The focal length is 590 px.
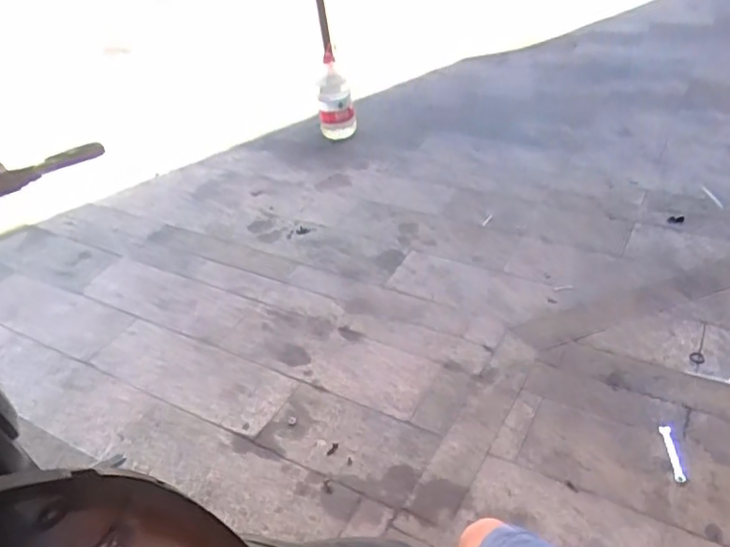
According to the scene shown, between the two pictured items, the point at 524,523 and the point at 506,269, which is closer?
the point at 524,523

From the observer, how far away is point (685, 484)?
1.11 metres

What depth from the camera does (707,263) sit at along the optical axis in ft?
5.20

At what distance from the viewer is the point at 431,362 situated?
1.41m

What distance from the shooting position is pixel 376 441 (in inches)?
49.93

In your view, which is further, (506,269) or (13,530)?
(506,269)

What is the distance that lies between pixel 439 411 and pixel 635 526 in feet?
1.43

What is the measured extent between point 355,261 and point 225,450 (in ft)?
2.03

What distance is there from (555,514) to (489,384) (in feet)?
1.06

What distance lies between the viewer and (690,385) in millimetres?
1286

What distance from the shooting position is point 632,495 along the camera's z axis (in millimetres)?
1118

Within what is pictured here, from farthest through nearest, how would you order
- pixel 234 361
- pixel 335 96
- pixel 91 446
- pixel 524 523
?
1. pixel 335 96
2. pixel 234 361
3. pixel 91 446
4. pixel 524 523

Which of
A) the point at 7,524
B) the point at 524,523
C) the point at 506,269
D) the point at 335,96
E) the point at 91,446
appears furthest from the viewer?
the point at 335,96

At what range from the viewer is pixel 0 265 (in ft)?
5.75

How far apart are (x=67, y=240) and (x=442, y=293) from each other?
1187 mm

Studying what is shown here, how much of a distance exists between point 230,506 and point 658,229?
1402 millimetres

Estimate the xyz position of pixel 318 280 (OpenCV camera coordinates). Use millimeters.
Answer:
(-129, 20, 1640)

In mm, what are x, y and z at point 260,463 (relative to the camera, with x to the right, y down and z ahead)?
(-219, 402, 1259)

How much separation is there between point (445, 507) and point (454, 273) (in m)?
0.67

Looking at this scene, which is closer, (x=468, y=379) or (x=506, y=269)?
(x=468, y=379)

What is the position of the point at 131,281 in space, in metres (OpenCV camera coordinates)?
(-0.663, 0.023, 1.703)

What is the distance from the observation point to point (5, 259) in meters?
1.78

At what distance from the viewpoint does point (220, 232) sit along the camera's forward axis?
5.957 ft
